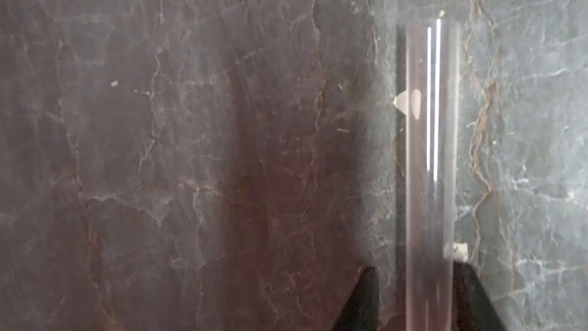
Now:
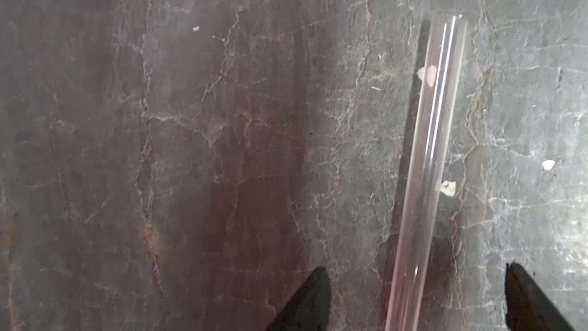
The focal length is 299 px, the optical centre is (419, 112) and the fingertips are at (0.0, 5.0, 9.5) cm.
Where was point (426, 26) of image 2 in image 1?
[397, 36]
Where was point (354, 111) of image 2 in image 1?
[320, 163]
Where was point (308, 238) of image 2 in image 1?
[291, 326]
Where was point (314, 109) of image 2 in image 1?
[270, 167]
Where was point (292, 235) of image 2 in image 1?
[272, 324]
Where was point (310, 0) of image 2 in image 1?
[239, 24]
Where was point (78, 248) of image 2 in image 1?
out of view
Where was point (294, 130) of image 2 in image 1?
[251, 196]
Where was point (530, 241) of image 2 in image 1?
[581, 314]
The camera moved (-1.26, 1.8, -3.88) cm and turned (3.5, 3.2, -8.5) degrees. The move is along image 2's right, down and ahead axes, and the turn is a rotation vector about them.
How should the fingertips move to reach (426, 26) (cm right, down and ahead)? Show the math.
Match in image 1: (397, 36)
Lens distortion: small
With the camera's turn undone = (397, 36) rotated by (-3.5, -3.2, 8.5) degrees = (391, 51)
Disparity in x = 391 − 426 = -35 px
Pixels from centre = 391 − 419 = -28 px
Depth = (focal length × move right − pixels from centre × move ahead) / disparity = (299 × (-1.26) − (-28) × (-3.88)) / (-35) = (-376.74 − 108.64) / (-35) = -485.38 / (-35) = 13.9 cm
Right of the camera ≈ 0.3 cm
Down from the camera ≈ -3.7 cm
Offset = (right, down, depth) − fingertips = (0.3, -3.7, 13.9) − (0.0, 5.0, 9.5) = (0.3, -8.7, 4.4) cm
Between the fingers? no
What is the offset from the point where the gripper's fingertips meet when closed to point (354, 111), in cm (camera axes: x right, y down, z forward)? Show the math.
Match in image 1: (320, 163)
Lens distortion: small
With the camera's turn undone = (320, 163) rotated by (-3.5, -3.2, 8.5) degrees = (292, 166)
Disparity in x = 292 − 354 = -62 px
Pixels from centre = 292 − 419 = -127 px
Depth = (focal length × move right − pixels from centre × move ahead) / disparity = (299 × (-1.26) − (-127) × (-3.88)) / (-62) = (-376.74 − 492.76) / (-62) = -869.5 / (-62) = 14.0 cm
Right of the camera = (x − centre x) × depth / focal length = (354 − 419) × 14.0 / 299 = -3.0 cm
Down from the camera = (y − centre y) × depth / focal length = (111 − 112) × 14.0 / 299 = 0.0 cm
Offset = (right, down, depth) − fingertips = (-3.0, 0.0, 14.0) − (0.0, 5.0, 9.5) = (-3.0, -5.0, 4.5) cm
Between the fingers? no
